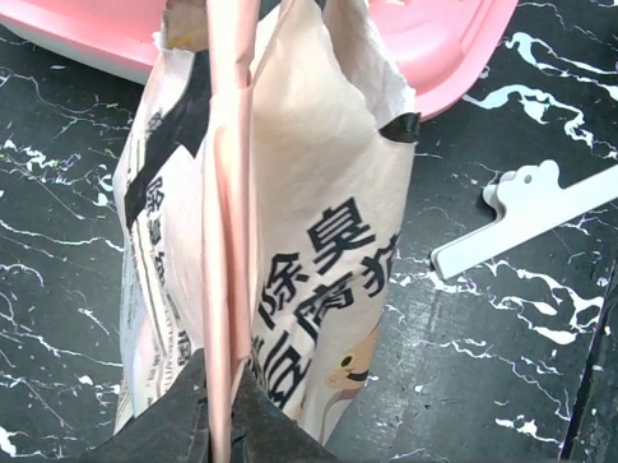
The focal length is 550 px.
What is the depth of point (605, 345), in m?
0.36
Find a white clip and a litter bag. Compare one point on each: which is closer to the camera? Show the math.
White clip: at (534, 205), depth ≈ 35.9 cm
Litter bag: at (301, 237), depth ≈ 17.2 cm
Depths: 17.2 < 35.9
Closer: litter bag
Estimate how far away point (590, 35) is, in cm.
38.7
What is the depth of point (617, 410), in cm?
35.2
